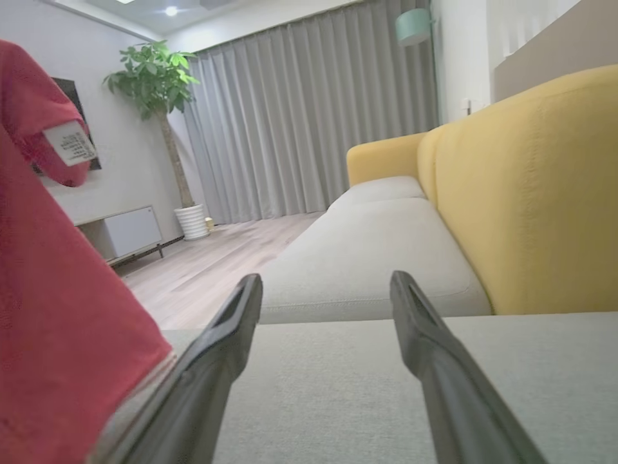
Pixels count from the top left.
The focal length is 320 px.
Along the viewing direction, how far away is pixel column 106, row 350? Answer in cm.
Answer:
29.2 cm, roughly.
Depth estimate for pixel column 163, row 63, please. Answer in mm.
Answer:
Depth: 3306 mm.
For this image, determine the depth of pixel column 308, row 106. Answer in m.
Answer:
Looks like 3.804 m.
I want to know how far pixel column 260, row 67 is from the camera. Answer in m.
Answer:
3.846 m, roughly.
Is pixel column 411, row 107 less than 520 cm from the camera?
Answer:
yes
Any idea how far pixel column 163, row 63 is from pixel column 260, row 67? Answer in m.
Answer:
It comes to 1.059 m.
